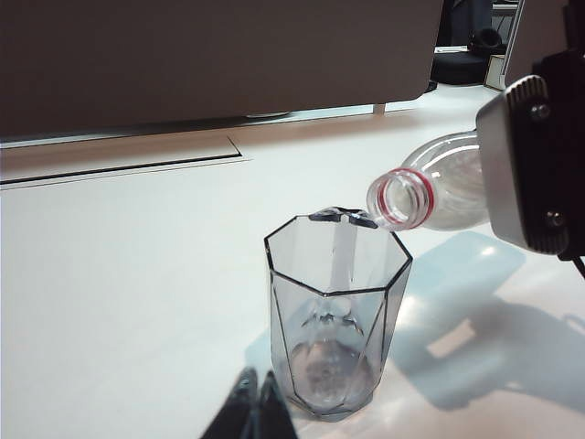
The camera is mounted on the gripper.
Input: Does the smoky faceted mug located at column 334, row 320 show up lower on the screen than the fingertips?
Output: No.
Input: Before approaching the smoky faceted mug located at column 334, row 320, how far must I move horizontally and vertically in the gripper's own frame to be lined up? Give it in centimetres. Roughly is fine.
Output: Shift 3 centimetres right and 7 centimetres down.
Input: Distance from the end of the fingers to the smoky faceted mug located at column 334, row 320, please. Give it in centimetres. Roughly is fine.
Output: 12 centimetres in a straight line.
